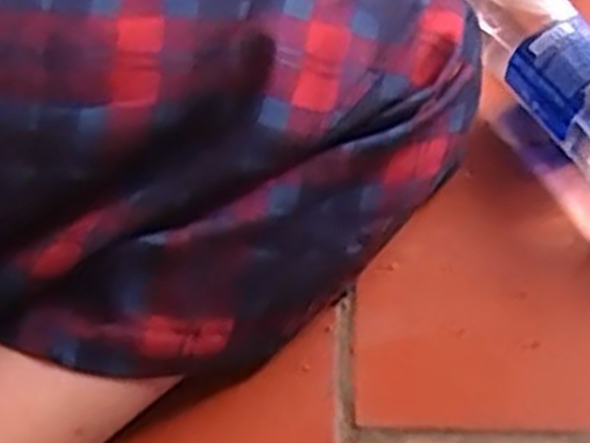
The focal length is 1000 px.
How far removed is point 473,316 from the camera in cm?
53.8

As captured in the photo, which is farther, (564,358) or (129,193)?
(564,358)

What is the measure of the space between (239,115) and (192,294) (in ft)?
0.283

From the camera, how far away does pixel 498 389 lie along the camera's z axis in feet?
1.702

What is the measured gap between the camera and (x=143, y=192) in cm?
46.2

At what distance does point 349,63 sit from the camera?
0.475m

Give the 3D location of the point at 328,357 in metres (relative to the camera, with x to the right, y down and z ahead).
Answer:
(0.018, 0.072, 0.535)

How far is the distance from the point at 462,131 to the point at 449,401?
0.461ft

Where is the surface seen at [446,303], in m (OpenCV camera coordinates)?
(0.082, 0.044, 0.545)

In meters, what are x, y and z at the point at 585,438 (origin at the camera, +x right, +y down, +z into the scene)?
(0.143, 0.107, 0.500)

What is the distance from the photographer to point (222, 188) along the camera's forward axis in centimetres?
46.0

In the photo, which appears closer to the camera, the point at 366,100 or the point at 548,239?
the point at 366,100

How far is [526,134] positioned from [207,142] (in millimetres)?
229

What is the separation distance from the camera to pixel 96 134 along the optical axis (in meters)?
0.461

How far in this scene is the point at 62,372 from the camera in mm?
468

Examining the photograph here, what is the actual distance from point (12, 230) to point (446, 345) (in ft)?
0.751

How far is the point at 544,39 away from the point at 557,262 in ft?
0.418

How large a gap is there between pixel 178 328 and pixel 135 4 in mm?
153

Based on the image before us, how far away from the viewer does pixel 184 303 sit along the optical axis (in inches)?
18.60

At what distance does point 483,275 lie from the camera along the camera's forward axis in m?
0.552

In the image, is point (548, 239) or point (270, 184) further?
point (548, 239)
